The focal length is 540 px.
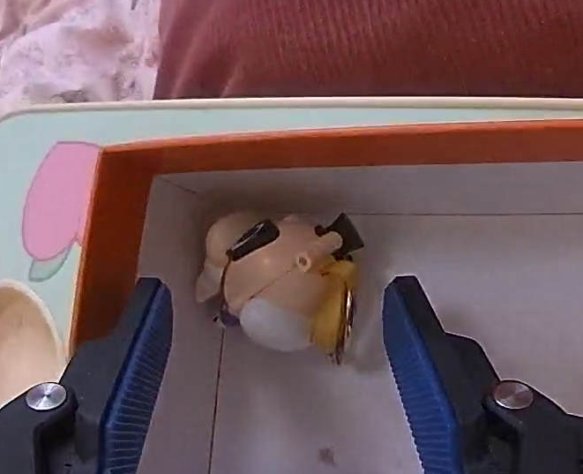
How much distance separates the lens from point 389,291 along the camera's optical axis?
11.8 cm

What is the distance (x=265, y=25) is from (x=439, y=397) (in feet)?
0.490

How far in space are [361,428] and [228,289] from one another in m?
0.056

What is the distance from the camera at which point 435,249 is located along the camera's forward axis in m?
0.148

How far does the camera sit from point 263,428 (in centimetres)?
15.8

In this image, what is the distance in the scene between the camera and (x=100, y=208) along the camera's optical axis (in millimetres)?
113

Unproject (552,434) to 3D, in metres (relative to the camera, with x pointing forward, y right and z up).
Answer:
(0.073, 0.039, -0.031)

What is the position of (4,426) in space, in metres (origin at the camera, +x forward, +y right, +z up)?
(0.072, -0.043, -0.031)

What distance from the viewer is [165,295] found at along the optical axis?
4.55 inches

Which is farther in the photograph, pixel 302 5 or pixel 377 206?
pixel 302 5

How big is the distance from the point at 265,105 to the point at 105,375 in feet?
0.375

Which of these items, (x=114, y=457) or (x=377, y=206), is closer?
(x=114, y=457)

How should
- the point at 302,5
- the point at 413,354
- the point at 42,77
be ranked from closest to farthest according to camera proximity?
the point at 413,354 < the point at 302,5 < the point at 42,77

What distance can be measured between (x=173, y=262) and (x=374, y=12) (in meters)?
0.102

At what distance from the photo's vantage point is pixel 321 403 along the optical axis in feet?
0.505

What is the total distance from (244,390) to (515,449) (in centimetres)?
10.3

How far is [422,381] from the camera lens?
0.094m

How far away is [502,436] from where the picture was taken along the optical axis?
0.252ft

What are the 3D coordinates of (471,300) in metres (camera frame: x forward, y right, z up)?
(0.143, 0.049, -0.018)

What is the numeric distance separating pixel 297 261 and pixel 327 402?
0.049 metres

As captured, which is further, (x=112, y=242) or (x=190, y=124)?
(x=190, y=124)

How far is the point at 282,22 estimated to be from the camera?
183 millimetres

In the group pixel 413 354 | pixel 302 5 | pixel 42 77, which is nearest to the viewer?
pixel 413 354
